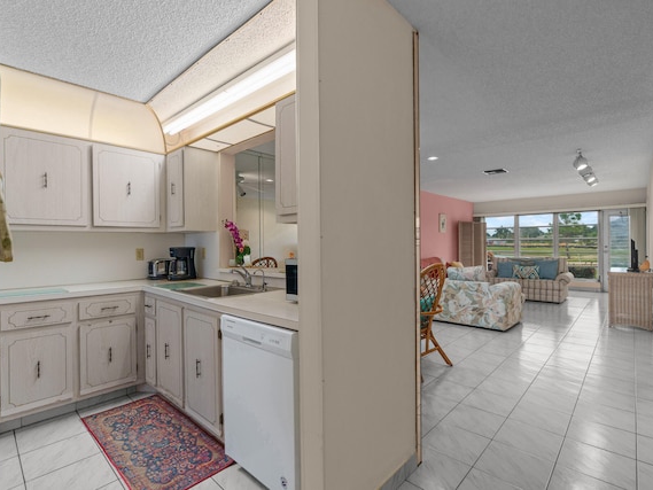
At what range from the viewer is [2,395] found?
2.26m

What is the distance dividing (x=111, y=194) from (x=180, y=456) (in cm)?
221

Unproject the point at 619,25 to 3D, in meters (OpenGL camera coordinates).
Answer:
(1.52, 1.14, -1.70)

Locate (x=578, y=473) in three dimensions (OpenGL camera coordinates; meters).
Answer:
(1.32, -1.19, -1.72)

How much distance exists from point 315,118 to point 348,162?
22 centimetres

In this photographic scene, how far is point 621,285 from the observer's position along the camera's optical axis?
437cm

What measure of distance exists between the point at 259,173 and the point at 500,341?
3307mm

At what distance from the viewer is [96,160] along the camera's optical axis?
9.62ft

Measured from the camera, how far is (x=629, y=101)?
2615 millimetres

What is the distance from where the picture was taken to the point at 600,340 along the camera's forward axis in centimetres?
393

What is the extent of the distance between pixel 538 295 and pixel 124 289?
6.68 metres

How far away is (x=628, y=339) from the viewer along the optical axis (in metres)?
3.94

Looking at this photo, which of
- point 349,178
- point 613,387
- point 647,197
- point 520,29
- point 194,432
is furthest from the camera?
point 647,197

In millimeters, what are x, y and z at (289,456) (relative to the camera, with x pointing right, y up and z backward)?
(-157, -917, -1477)

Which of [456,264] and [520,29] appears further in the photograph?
[456,264]

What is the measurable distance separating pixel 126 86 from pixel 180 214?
1.12 meters

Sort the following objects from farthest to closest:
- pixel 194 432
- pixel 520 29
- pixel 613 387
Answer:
pixel 613 387 > pixel 194 432 > pixel 520 29

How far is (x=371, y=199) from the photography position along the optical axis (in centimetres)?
153

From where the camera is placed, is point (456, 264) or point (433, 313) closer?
point (433, 313)

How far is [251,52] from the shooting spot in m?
2.27

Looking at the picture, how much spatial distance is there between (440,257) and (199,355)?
271 inches

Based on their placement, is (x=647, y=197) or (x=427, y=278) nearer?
(x=427, y=278)

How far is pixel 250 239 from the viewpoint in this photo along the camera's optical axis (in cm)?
314
